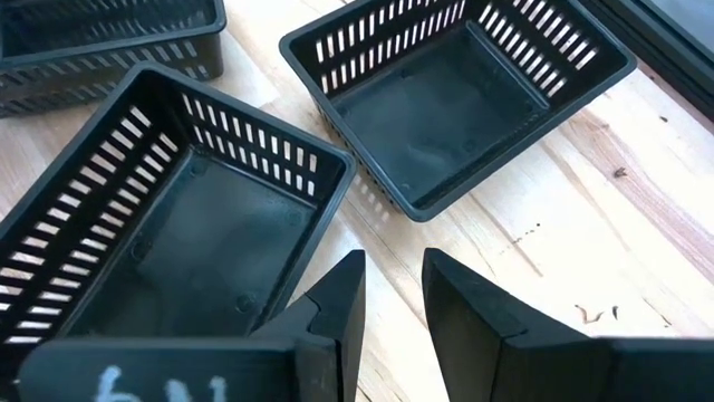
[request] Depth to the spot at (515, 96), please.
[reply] Maybe 25.2 cm.
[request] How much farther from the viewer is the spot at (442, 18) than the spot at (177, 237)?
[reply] Around 4.4 cm deeper.
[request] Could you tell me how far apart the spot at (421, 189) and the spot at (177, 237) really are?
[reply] 14.6 cm or so.
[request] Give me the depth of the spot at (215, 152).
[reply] The camera is 21.4 cm from the spot at (215, 152).
